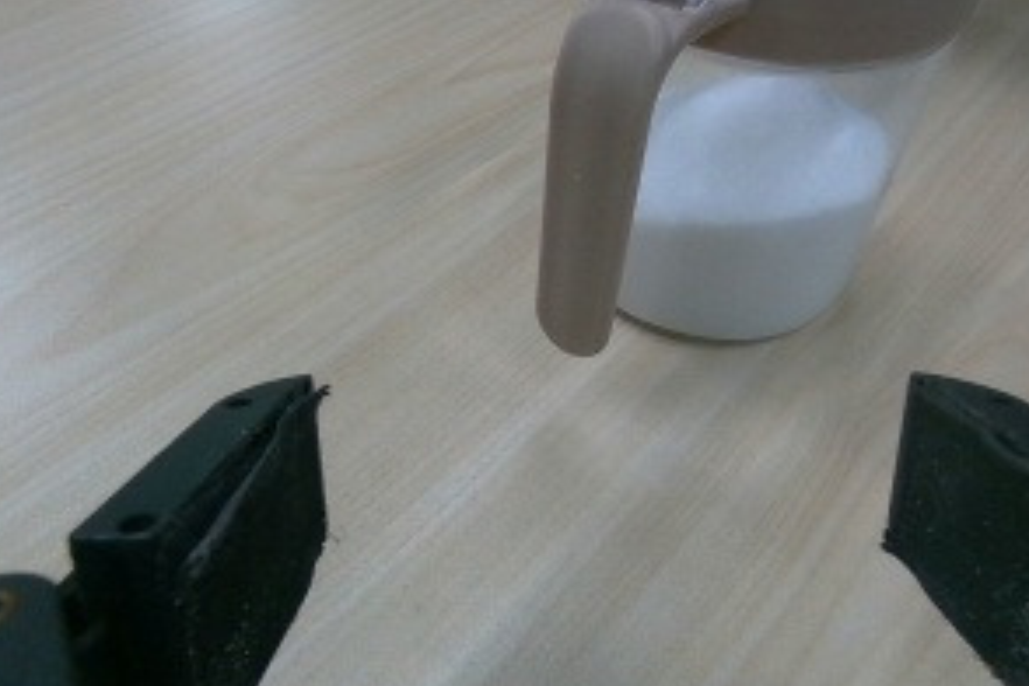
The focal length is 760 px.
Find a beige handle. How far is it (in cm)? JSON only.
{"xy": [628, 36], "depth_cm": 11.7}
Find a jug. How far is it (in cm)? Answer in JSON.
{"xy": [722, 159], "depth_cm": 15.4}
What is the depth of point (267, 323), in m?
0.194
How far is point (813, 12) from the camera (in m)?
0.125
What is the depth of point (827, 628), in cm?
14.7
